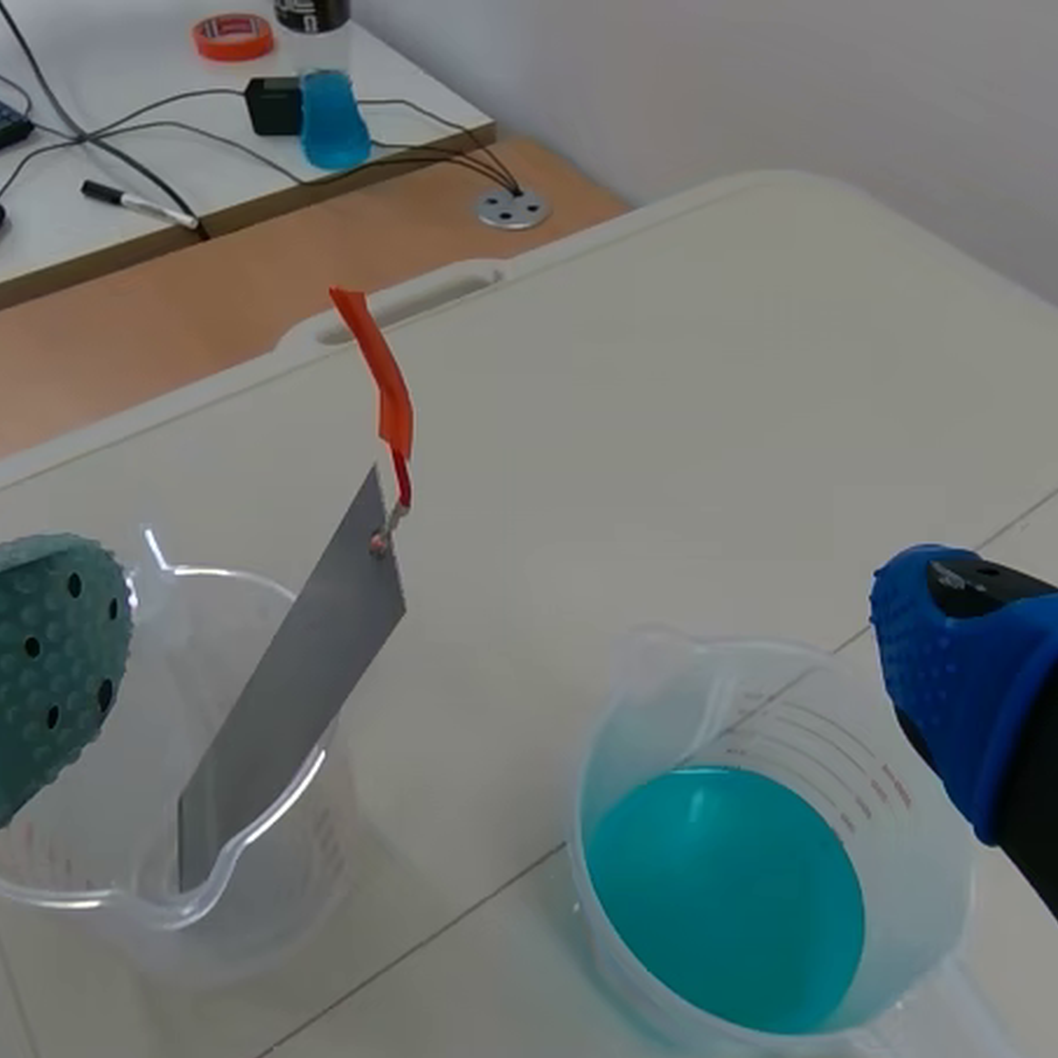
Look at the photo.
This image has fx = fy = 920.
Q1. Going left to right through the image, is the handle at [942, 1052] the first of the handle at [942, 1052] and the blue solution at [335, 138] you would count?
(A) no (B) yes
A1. (A) no

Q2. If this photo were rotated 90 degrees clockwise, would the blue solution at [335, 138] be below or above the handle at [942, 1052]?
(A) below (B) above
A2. (B) above

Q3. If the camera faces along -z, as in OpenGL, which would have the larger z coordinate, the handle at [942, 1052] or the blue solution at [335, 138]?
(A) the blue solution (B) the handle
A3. (B) the handle

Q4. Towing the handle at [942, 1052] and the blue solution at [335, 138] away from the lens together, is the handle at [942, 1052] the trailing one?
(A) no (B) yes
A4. (B) yes

